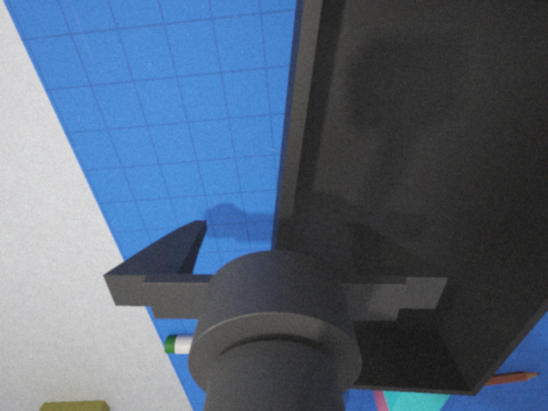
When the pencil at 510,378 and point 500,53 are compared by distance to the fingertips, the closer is point 500,53.
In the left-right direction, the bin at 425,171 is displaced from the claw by 0.102m right.
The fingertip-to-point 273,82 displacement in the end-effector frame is 0.001m left, 0.074m up and 0.041m forward.
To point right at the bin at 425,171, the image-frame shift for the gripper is up.
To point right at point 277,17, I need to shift 0.001m right and 0.107m up.
